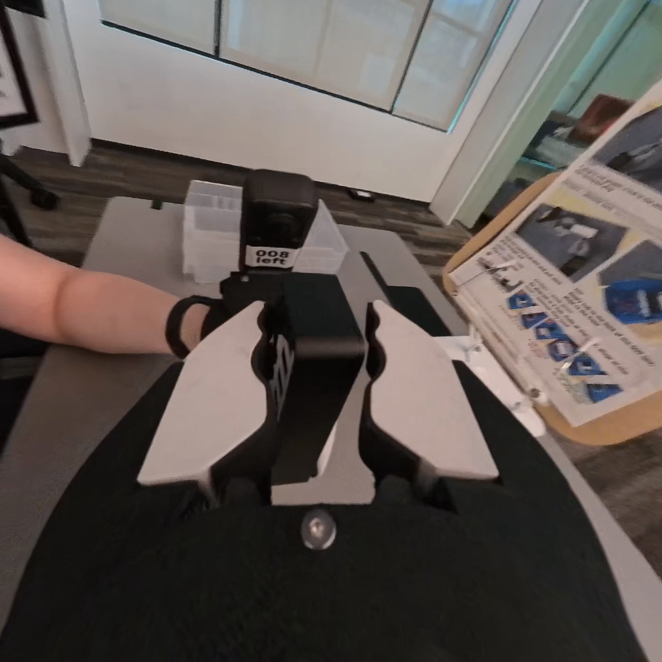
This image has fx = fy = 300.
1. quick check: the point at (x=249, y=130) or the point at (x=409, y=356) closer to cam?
point at (x=409, y=356)
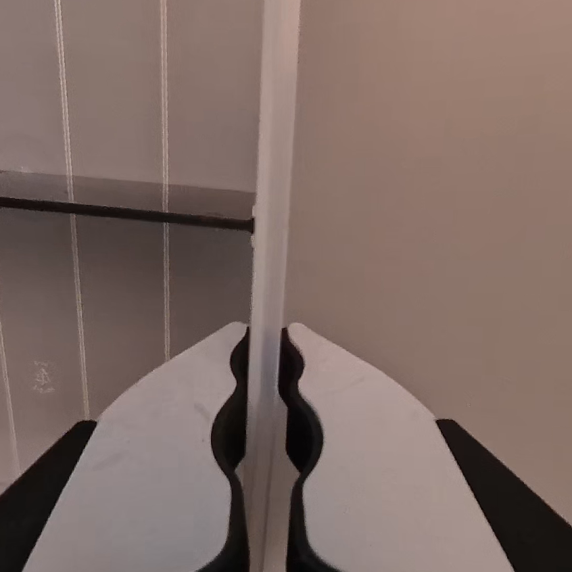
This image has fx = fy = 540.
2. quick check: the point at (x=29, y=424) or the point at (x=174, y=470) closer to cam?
point at (x=174, y=470)
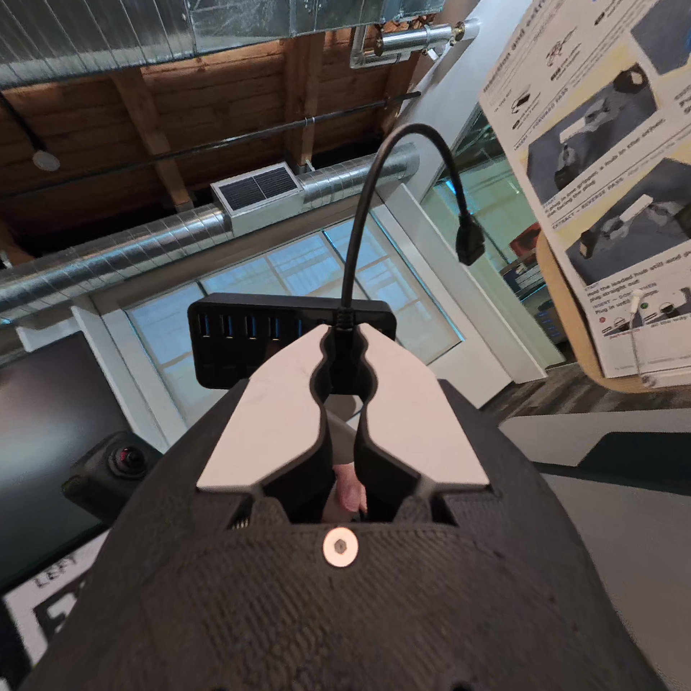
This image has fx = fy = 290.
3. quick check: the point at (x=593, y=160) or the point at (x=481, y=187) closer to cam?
point at (x=593, y=160)
